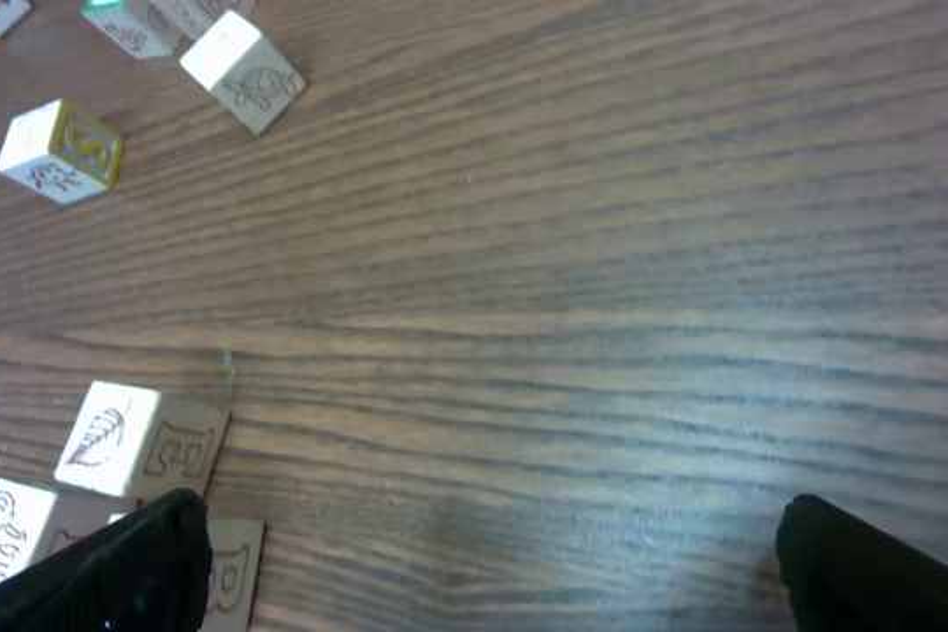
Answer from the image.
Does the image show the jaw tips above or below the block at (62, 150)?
below
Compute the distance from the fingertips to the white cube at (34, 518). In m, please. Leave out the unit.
0.159
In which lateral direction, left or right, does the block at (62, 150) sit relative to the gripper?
left
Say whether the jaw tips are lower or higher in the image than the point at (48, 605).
higher
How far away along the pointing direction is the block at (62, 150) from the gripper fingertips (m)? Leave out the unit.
0.181
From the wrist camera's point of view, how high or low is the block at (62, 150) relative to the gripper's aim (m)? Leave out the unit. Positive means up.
+0.034
